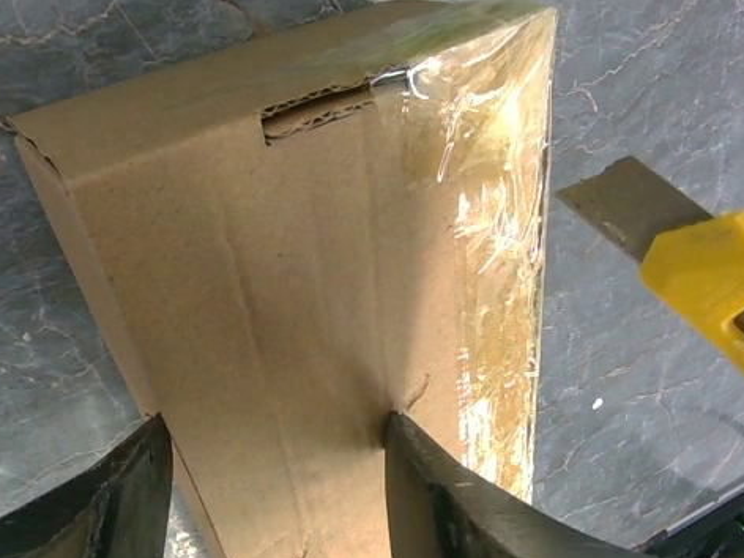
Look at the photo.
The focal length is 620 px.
Question: To keep a napkin apart from the cardboard @ column 254, row 216, which side of the photo, right or left, should it be placed on?
Answer: right

Question: If I poke the cardboard @ column 254, row 216 on its right side, will it slide toward the centre of the photo?
Answer: no

